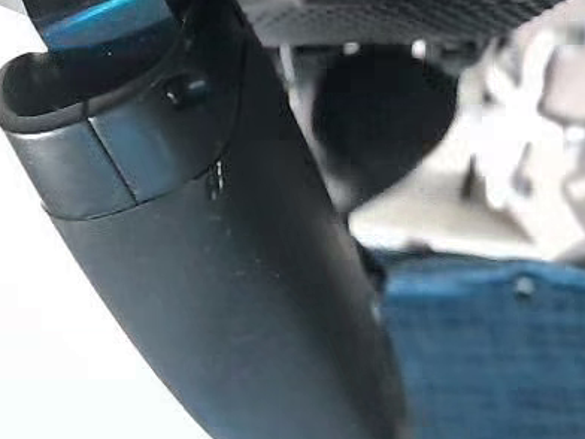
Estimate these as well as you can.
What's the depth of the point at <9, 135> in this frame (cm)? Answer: 6.4 centimeters, roughly.
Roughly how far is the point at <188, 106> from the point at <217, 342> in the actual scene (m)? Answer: 0.044 meters
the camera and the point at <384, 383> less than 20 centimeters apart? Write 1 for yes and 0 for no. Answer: 1
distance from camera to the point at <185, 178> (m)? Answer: About 0.065 meters.
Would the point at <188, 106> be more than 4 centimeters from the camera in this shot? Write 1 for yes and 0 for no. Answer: 1
